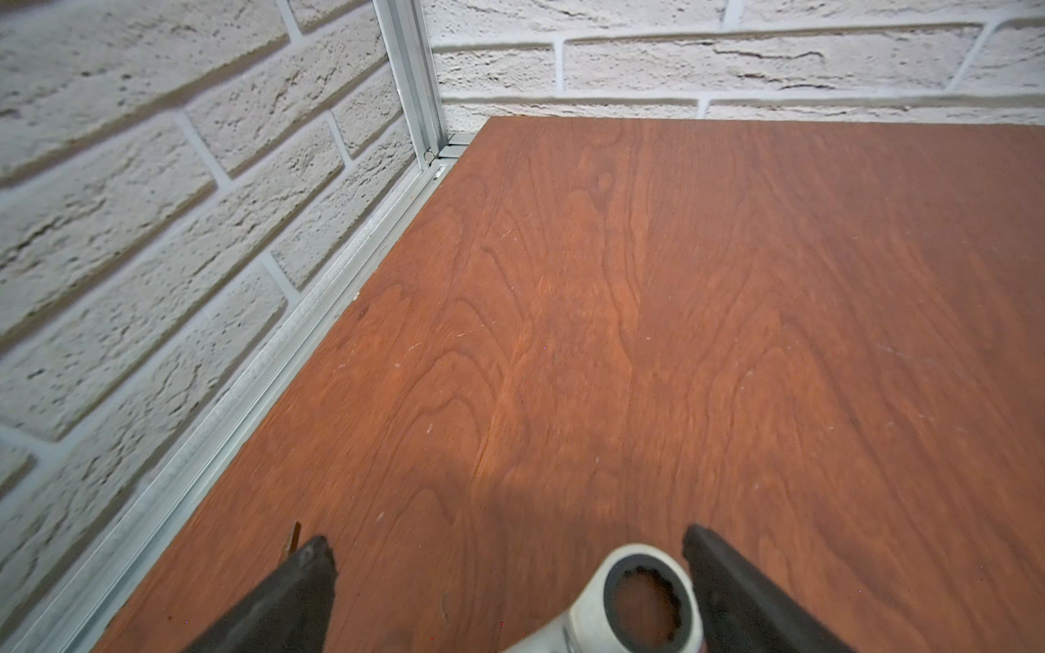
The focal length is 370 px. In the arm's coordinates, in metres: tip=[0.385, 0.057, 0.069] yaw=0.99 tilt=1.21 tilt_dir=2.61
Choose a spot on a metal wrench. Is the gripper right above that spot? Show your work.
Metal wrench: at (647, 599)
Going straight down, the gripper lands at: (531, 591)
Offset right in the image ≈ 0.043 m
Offset up in the image ≈ -0.004 m
Image right, in the arm's axes = (cos(yaw), sin(yaw)) = (cos(0.99), sin(0.99)) = (0.549, 0.836)
Image up, in the arm's axes = (-sin(yaw), cos(yaw)) = (-0.836, 0.549)
Move = offset right × image right + offset up × image up = 0.043 × (0.549, 0.836) + (-0.004) × (-0.836, 0.549) = (0.027, 0.034) m
Goal = tip + move = (0.385, 0.057) + (0.027, 0.034) = (0.412, 0.091) m
Distance to move = √(0.027² + 0.034²) = 0.043 m
Lined up (within 0.02 m)? 0.043 ≥ 0.02, so no
